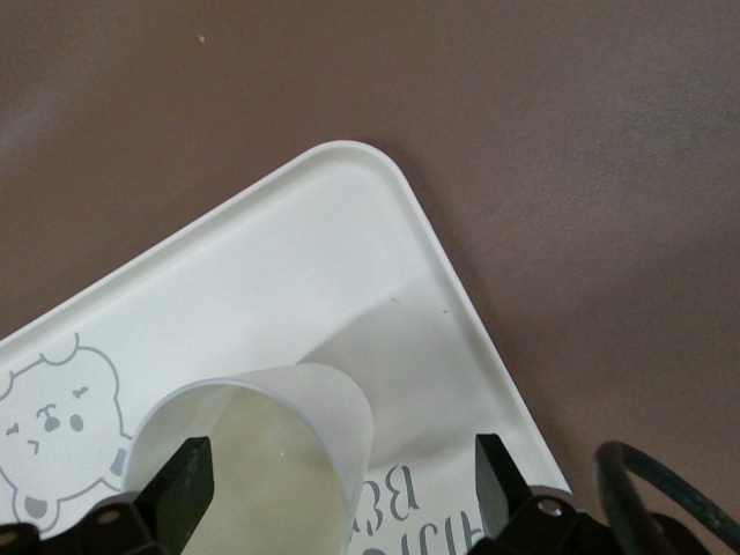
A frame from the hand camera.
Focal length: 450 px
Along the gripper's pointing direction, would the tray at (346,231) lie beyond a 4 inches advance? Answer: No.
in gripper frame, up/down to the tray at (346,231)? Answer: Up 3.0 inches.
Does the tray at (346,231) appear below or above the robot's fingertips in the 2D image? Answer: Above.
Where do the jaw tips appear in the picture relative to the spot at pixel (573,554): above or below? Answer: Above.
